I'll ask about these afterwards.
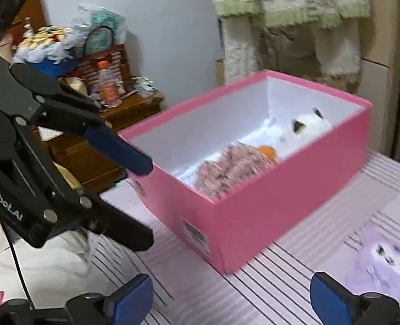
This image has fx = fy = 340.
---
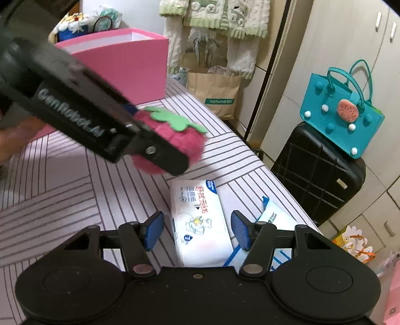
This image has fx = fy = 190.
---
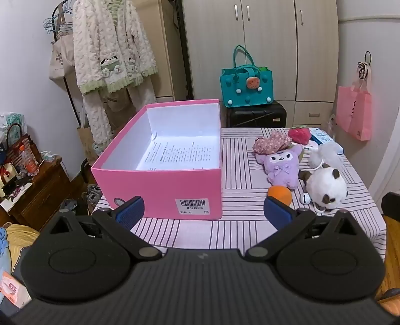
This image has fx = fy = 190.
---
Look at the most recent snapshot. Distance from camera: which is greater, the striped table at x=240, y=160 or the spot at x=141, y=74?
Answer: It's the spot at x=141, y=74.
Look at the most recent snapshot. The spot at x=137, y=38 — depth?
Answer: It's about 90.5 cm away.
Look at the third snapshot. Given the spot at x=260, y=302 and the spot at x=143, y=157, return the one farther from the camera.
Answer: Probably the spot at x=143, y=157.
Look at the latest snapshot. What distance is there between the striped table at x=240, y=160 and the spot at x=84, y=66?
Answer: Roughly 78.0 cm.
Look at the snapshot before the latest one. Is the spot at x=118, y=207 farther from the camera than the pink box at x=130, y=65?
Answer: no
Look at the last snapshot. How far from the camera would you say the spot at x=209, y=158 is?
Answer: It's about 42.2 cm away.
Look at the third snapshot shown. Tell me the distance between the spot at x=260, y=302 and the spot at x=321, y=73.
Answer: Estimated: 135.6 cm.
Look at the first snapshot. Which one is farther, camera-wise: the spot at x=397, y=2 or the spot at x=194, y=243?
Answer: The farther one is the spot at x=397, y=2.
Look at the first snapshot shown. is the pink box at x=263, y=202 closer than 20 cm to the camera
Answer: no
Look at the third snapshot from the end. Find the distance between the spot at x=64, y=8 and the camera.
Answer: 120.3 cm or so.
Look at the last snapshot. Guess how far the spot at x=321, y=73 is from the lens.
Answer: Estimated at 96.6 cm.
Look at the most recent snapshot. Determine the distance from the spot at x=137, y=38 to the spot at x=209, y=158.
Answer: Somewhere around 93.8 cm.
